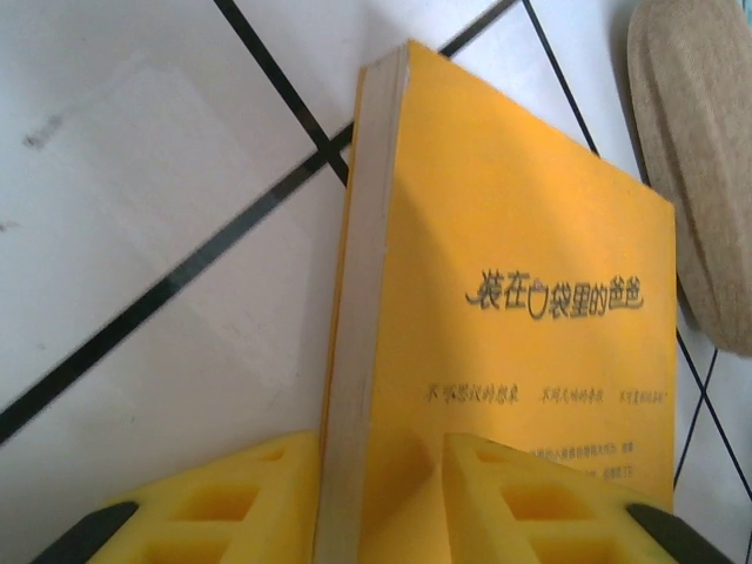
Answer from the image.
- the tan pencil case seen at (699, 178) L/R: Right.
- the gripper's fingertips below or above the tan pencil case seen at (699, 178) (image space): Below.
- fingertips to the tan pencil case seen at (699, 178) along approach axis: 4.0 inches.
